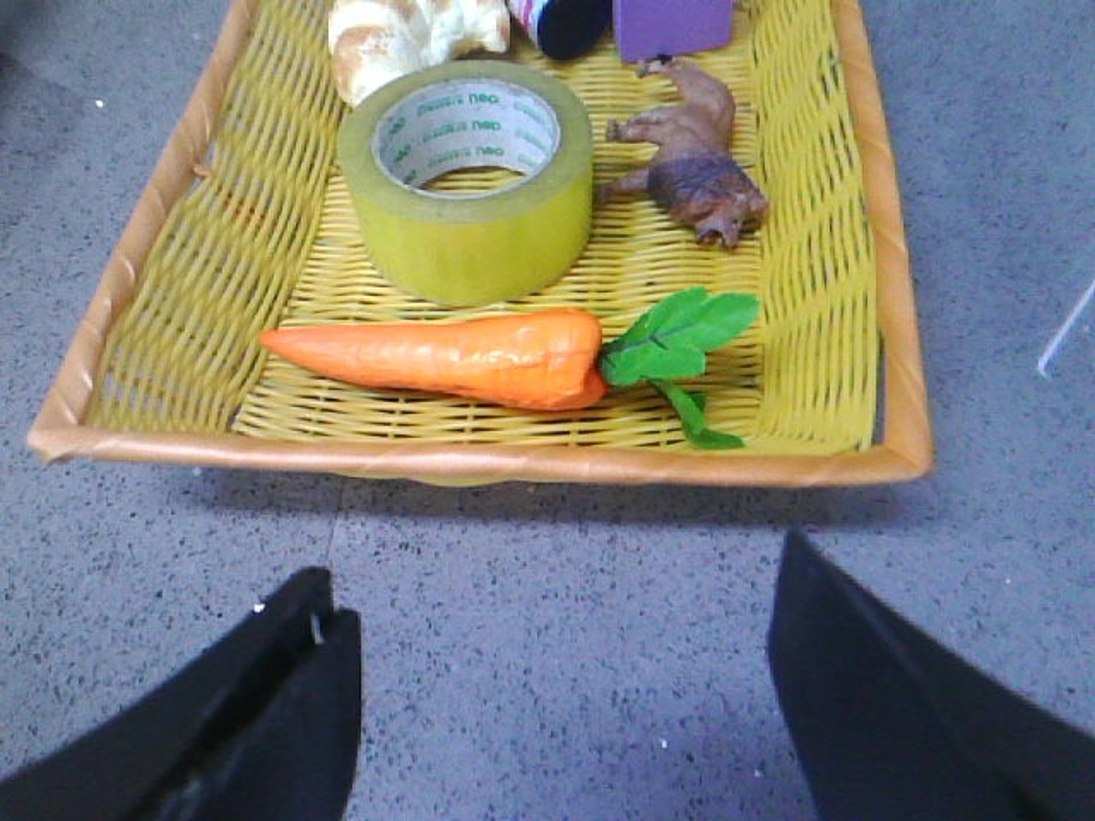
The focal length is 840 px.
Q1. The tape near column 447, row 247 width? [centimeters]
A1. 10.2

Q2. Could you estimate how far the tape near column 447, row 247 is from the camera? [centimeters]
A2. 34.4

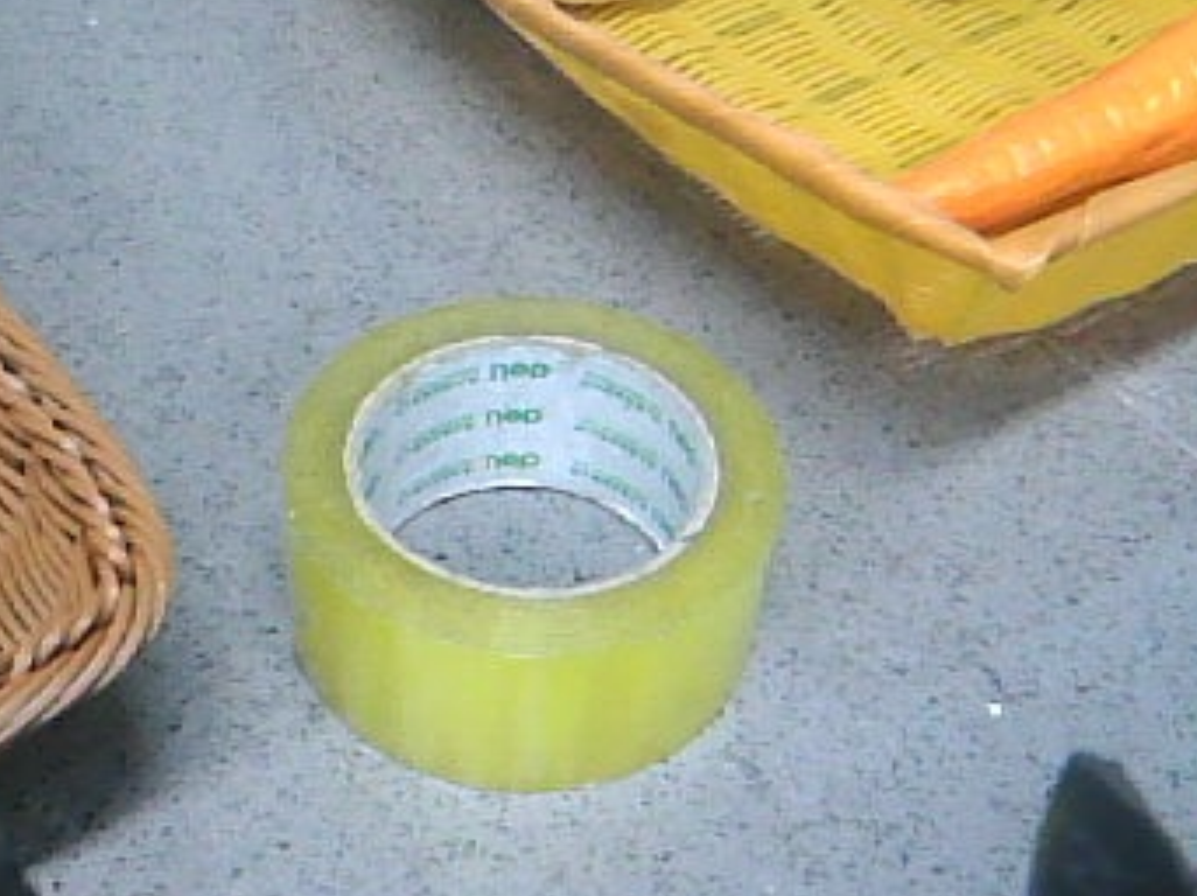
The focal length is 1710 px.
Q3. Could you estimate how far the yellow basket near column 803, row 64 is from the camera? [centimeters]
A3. 55.6

